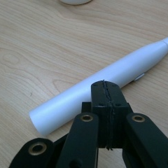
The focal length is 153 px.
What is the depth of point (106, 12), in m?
0.219
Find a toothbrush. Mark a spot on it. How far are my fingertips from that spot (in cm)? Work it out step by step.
Where the fingertips would meet: pixel (102, 92), depth ≈ 11.2 cm
Toothbrush: pixel (125, 70), depth ≈ 14.4 cm
Forward = object depth - fingertip depth = 14.4 - 11.2 = 3.2 cm
Right of the fingertips ≈ 2.3 cm
Down from the fingertips ≈ -1.9 cm
Total distance = sqrt(forward^2 + right^2 + down^2) = sqrt(3.2^2 + 2.3^2 + (-1.9)^2) = 4.4 cm
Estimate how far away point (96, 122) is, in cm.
6.8
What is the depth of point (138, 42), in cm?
18.6
